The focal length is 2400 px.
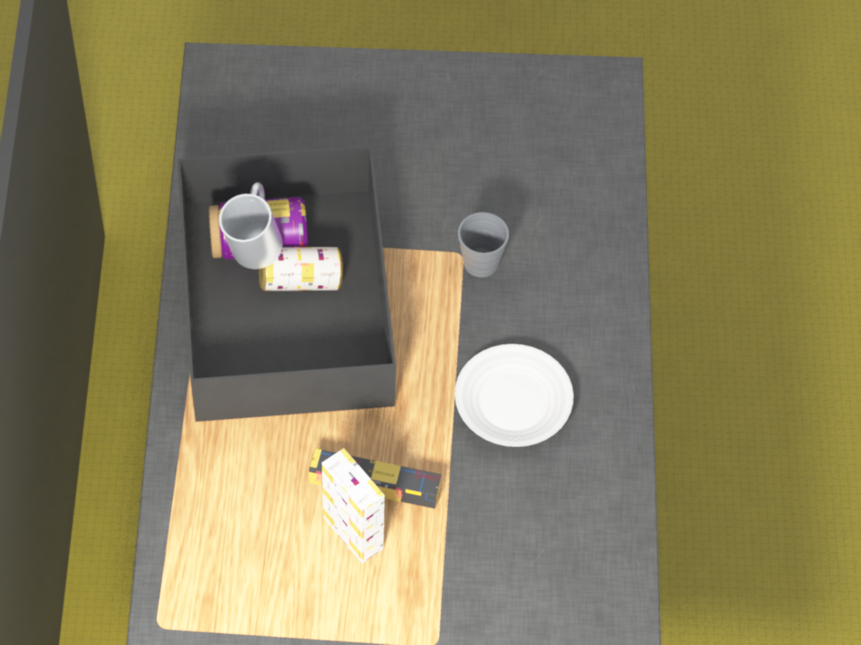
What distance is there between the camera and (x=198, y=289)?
370.7cm

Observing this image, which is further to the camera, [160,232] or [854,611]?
[160,232]

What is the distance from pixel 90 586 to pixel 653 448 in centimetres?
108.5

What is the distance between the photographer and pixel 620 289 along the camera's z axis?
3731 mm

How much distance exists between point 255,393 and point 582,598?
56.6 centimetres

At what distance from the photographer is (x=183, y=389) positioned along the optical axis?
361.6 centimetres

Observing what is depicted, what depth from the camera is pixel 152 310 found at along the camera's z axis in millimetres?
4401

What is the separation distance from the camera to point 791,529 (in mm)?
4196

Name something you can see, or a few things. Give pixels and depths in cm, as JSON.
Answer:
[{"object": "can", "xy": [303, 270], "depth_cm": 365.2}, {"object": "mug", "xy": [251, 229], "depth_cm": 366.2}]

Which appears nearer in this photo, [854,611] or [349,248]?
[349,248]

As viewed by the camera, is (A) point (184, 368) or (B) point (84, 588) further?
(B) point (84, 588)

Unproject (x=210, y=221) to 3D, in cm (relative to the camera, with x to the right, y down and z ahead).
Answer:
(-33.7, -15.6, 367.4)

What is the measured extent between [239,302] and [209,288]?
54 mm

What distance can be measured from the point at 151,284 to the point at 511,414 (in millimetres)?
1066

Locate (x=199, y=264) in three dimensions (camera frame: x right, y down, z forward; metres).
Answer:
(-0.360, -0.091, 3.732)

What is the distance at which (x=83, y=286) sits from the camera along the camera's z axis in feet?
13.806

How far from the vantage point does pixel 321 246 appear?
375.5cm

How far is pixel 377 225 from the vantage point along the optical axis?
363.7 centimetres
